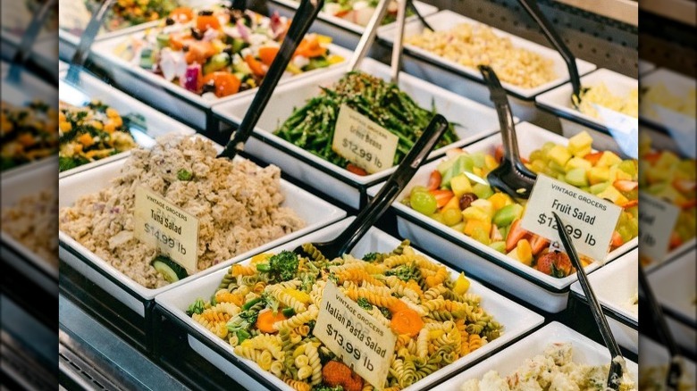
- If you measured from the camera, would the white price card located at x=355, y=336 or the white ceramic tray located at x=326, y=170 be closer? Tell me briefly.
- The white price card, I think.
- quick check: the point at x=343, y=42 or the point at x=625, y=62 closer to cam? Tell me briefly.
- The point at x=625, y=62 is closer.
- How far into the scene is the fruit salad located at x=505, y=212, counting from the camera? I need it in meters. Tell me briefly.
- The camera is 1.53 m from the fruit salad located at x=505, y=212.
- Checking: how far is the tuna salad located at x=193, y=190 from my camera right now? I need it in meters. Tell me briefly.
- The tuna salad located at x=193, y=190 sits about 1.52 m away.
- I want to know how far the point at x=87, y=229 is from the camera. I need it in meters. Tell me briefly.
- 1.58 m, roughly.
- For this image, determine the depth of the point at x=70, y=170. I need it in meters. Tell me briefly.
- Somewhere near 1.69 m.
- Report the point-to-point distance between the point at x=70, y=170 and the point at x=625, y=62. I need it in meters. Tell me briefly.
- Around 0.69 m, point to point.
